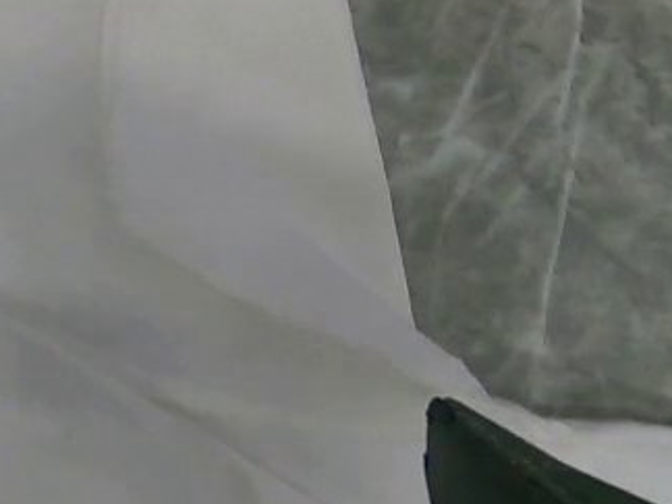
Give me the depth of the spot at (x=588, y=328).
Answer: 30.1 cm
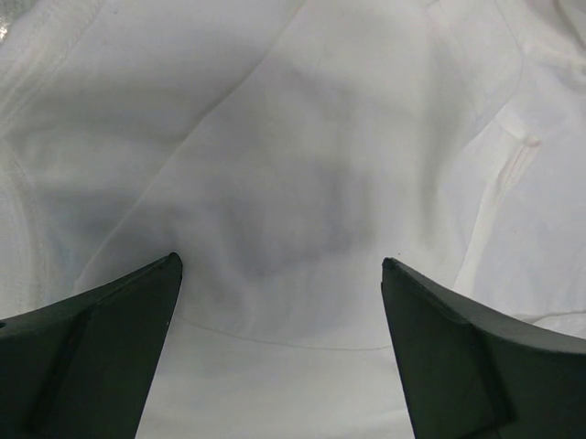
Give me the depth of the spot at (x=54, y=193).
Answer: 12.5 cm
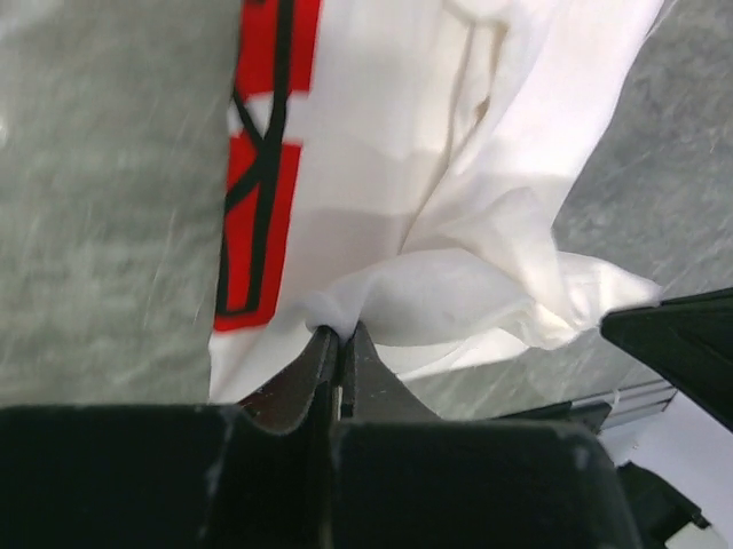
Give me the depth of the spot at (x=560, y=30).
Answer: 22.6 cm
